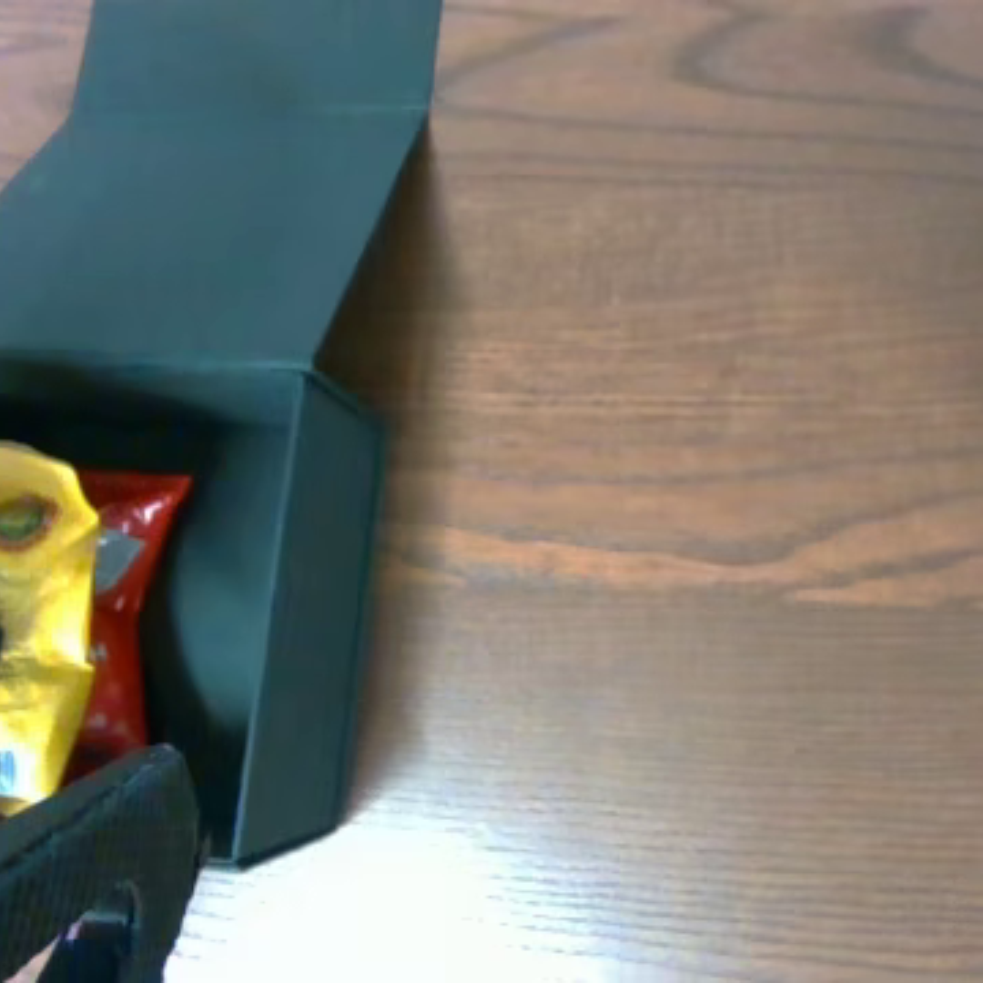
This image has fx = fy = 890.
Distance the end effector must still advance to draw even with the box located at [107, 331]? -> Around 274 mm forward.
Is the box left or right of the robot hand? -> The answer is left.
